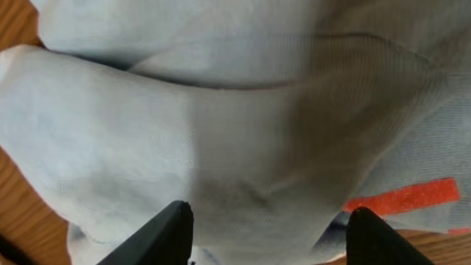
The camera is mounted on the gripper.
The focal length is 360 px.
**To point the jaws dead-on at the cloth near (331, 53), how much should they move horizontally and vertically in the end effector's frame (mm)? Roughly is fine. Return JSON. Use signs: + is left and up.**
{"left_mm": -18, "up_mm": 37}

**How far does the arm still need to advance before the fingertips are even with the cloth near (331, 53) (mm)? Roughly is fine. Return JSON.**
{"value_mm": 28}

